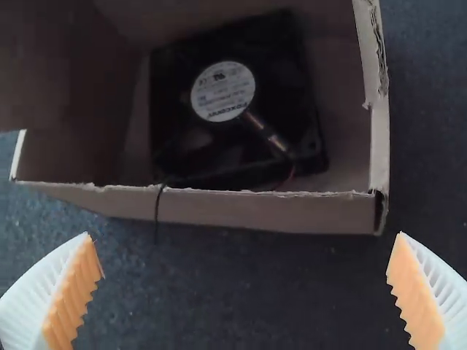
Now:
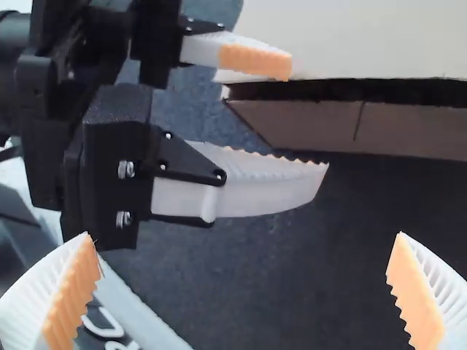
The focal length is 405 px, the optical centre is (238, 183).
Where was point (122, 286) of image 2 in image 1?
out of view
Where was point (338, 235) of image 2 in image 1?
[184, 331]
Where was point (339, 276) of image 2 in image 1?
out of view
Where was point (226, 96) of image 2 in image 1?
[14, 176]
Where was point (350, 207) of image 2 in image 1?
[198, 297]
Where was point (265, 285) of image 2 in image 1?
out of view
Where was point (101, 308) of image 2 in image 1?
out of view
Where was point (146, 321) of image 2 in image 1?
out of view
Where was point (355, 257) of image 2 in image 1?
out of view
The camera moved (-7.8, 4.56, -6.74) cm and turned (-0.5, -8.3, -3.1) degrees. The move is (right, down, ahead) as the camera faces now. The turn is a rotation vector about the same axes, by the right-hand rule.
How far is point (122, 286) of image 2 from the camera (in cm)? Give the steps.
In image 1: out of view, so can't triangulate
Estimated depth: about 36.1 cm
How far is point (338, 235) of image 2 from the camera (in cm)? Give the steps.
In image 1: (184, 331)
Lens distortion: too large to triangulate
Estimated depth: about 29.0 cm
